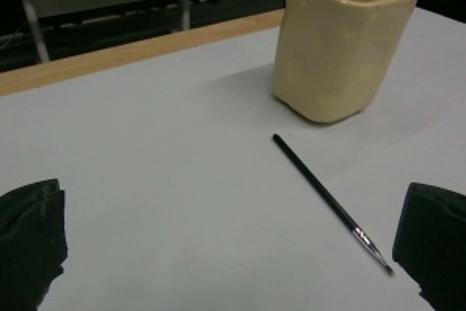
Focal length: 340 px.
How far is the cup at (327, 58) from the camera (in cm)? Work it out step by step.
Physical span ≈ 10.0 cm
Edge pixels: (275, 58), (391, 58)
Span in pixels = 391 - 275 = 116 px
Depth = focal length · physical span / span in pixels = 340 · 10.0 / 116 = 29.3 cm
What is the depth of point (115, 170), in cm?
27.9
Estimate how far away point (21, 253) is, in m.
0.07
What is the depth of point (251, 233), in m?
0.24
